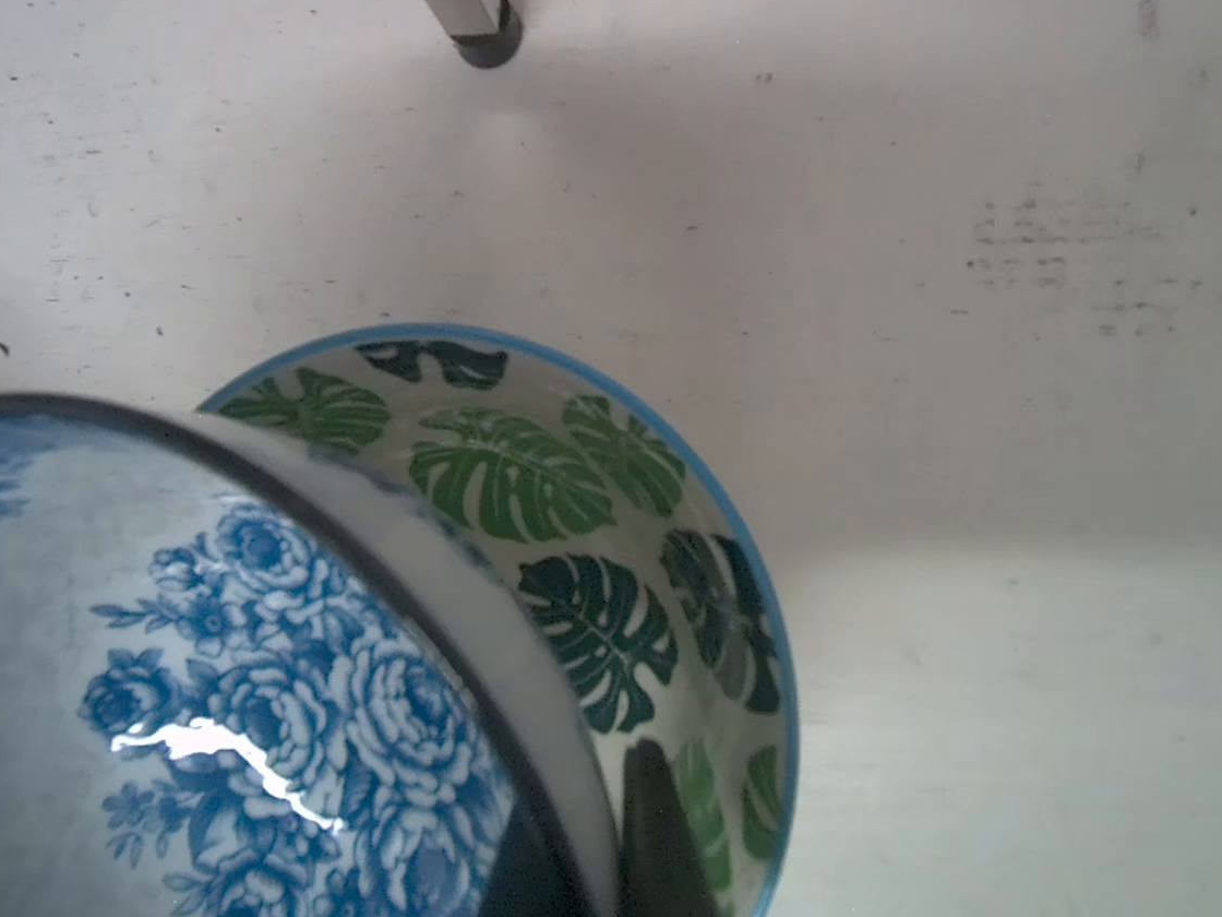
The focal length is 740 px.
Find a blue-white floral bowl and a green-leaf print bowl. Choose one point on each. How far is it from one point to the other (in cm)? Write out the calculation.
Blue-white floral bowl: at (139, 719), depth ≈ 12.0 cm
Green-leaf print bowl: at (692, 597), depth ≈ 13.2 cm
Offset in the image plane ≈ 9.3 cm
Depth offset = 13.2 - 12.0 = 1.2 cm
Straight-line distance = sqrt(offset in the image plane^2 + depth offset^2) = sqrt(9.3^2 + 1.2^2) = 9.4 cm
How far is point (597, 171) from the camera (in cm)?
17.1
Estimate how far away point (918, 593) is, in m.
0.163
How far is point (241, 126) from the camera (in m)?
0.181
